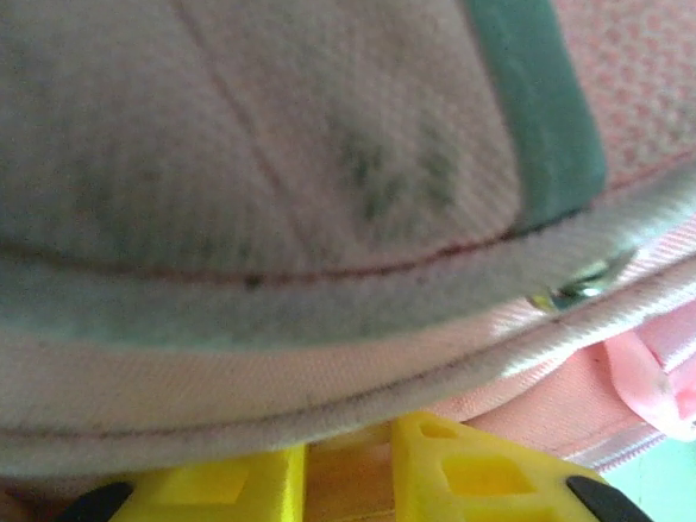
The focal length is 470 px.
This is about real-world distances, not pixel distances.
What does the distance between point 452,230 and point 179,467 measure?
0.051 metres

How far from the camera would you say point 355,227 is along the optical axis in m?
0.057

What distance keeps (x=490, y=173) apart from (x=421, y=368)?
2.8 centimetres

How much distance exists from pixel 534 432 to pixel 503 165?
65 mm

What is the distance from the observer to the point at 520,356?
2.62 inches

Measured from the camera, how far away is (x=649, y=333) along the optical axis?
0.096 meters

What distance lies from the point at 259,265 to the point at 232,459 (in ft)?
0.108

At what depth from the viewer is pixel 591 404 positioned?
0.331 ft

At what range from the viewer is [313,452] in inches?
3.32

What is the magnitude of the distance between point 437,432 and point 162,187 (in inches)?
2.32

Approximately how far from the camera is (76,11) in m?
0.048

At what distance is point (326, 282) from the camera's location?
0.057 meters

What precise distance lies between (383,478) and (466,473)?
0.021 metres

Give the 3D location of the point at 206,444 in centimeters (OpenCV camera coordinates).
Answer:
(-1.8, 2.4, 6.0)

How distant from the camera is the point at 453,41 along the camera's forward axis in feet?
0.180

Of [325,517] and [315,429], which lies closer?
[315,429]

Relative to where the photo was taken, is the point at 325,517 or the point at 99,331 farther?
the point at 325,517

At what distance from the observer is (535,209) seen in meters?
0.058

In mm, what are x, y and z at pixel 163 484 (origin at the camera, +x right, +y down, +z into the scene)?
(-25, 30, 63)

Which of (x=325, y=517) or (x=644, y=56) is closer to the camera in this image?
(x=644, y=56)

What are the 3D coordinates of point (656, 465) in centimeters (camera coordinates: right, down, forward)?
(12.0, 8.0, 18.4)
